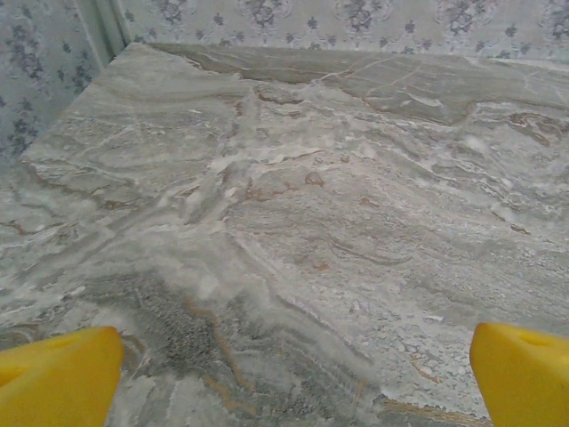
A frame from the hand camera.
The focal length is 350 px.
The spot at pixel (150, 23) and the spot at pixel (345, 45): distance, in mm? Reply in plain English.

Close to 246 mm.

Give me the range from the camera to the spot at pixel (217, 270). (in mm) Reply in plain English.

205 mm.

Is the camera closer to the spot at pixel (76, 218) than to the spot at pixel (345, 45)?

yes

For this image, determine the depth of the spot at pixel (186, 20). (in mm) Reply in plain English.

429 mm.

Please compute the straight-line distance between the spot at pixel (348, 233) and the spot at pixel (186, 20). (in mm) Reply in plain English.

Roughly 366 mm.

I need to know if the spot at pixel (129, 396) is closer than 100 mm to the camera.

no

Of the spot at pixel (150, 23) and the spot at pixel (348, 233), which sits deeper in the scene? Reply in plain English.

The spot at pixel (150, 23) is further away.

